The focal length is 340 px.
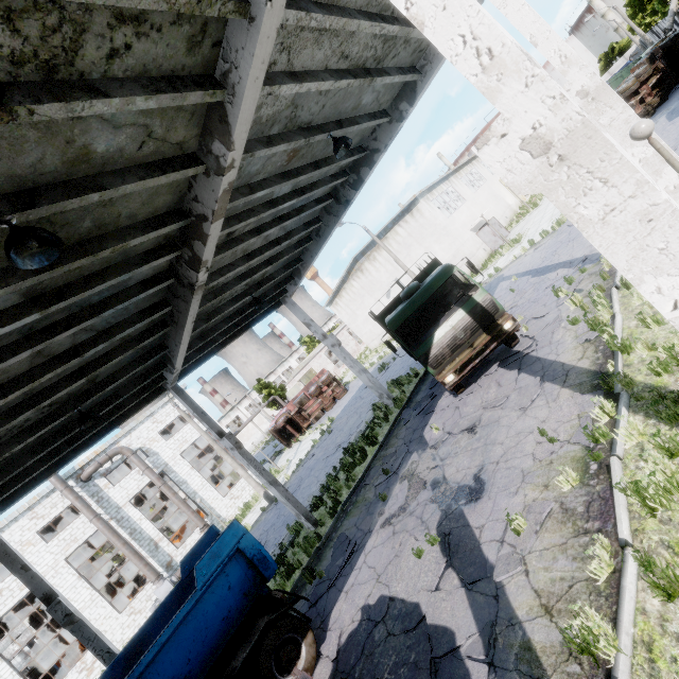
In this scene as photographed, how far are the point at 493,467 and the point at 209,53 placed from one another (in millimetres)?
8805

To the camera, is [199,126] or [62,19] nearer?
[62,19]

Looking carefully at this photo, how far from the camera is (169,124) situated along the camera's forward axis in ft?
15.4

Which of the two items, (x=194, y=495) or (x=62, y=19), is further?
(x=194, y=495)

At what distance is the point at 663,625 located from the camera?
3512mm

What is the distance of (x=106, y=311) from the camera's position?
6.97 metres

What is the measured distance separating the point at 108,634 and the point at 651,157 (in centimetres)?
3439

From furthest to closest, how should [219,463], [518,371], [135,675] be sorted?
[219,463], [518,371], [135,675]

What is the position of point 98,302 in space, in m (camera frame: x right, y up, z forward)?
(-4.95, 0.75, 6.97)

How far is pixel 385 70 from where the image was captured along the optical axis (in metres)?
7.88

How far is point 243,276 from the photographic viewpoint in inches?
458

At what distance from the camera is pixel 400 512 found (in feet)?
29.7

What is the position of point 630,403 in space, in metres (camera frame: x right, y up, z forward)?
(5.14, -1.13, 5.99)

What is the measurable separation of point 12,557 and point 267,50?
13.0 meters

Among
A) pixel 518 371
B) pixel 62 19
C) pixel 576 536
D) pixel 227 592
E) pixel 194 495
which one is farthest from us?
pixel 194 495

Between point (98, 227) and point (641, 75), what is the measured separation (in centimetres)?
3324

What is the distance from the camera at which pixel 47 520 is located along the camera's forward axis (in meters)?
22.6

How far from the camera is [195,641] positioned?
643 cm

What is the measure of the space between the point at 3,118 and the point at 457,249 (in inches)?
1129

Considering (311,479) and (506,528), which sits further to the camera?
(311,479)

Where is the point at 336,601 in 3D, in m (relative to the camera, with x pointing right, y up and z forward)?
(-0.06, -6.34, 8.23)

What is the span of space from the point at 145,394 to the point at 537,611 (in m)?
11.9

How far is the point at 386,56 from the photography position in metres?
7.62
